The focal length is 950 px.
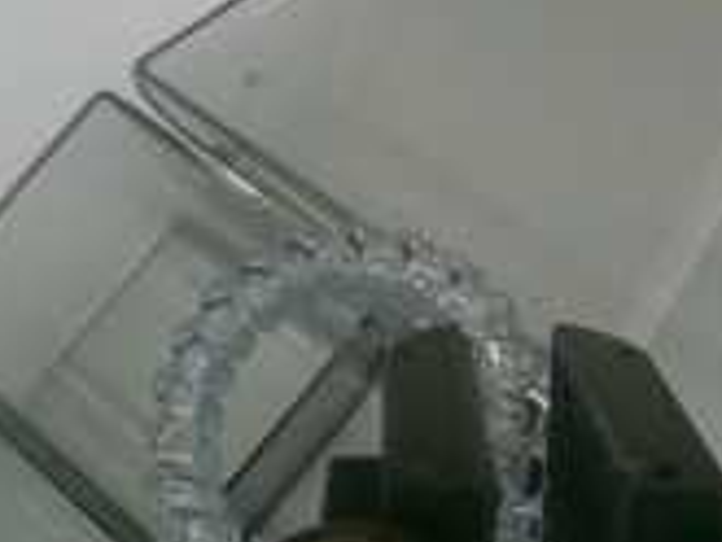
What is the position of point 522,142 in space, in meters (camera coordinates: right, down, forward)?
(0.035, -0.027, 0.206)

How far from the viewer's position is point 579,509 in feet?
0.278

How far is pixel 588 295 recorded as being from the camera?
0.191 m

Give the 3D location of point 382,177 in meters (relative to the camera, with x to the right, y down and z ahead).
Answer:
(0.005, -0.020, 0.209)

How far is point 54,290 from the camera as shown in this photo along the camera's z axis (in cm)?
19.8

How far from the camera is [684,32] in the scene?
20.9 centimetres

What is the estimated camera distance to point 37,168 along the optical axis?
177 mm

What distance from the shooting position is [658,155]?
0.199m

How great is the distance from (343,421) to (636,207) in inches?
2.94

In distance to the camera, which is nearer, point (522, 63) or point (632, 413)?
point (632, 413)

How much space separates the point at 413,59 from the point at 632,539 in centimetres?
16.2

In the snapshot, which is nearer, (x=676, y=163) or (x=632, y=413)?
(x=632, y=413)

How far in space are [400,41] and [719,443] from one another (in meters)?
0.113

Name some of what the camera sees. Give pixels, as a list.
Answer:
- clear coiled plastic hair tie (225, 356)

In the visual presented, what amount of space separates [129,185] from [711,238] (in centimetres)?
11.9

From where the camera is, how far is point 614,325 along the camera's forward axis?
0.187m

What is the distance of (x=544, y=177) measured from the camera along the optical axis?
202 mm
